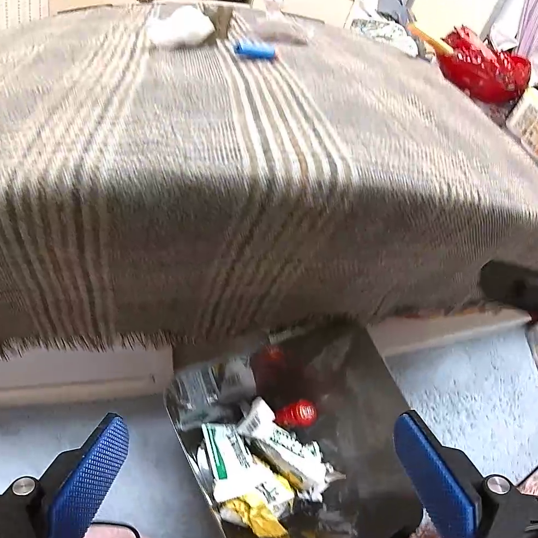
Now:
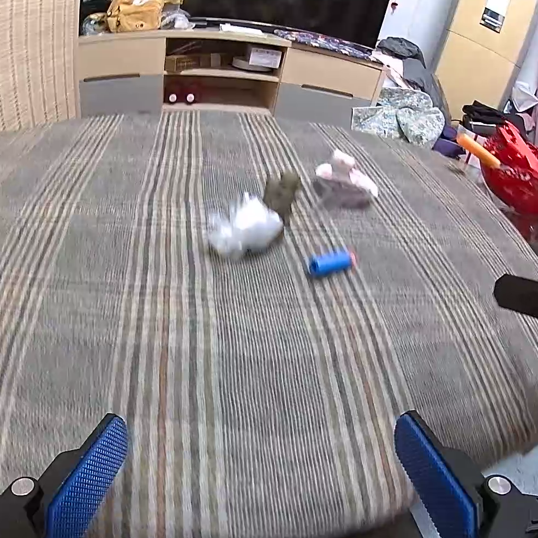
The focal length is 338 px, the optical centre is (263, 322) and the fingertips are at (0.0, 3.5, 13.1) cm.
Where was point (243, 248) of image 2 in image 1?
[177, 41]
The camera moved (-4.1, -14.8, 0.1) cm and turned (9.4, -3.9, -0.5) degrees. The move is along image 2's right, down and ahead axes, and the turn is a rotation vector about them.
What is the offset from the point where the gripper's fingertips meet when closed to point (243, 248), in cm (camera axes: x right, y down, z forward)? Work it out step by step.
Same point in image 1: (177, 41)
Lens distortion: too large to triangulate
Depth by eye ≈ 24.4 cm
Right of the camera ≈ -1.5 cm
Down from the camera ≈ -5.5 cm
From the fingertips = (right, down, depth) - fingertips = (-1.5, -5.5, 24.4) - (0.0, 3.5, 13.1) = (-1.5, -9.0, 11.3) cm
Between the fingers? no
